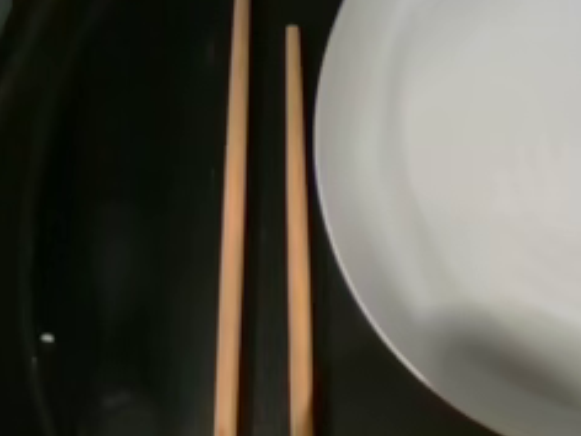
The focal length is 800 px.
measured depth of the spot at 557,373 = 24.1 cm
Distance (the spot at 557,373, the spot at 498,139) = 7.5 cm
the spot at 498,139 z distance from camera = 24.9 cm
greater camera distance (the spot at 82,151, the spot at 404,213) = the spot at 82,151
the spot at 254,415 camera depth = 28.5 cm
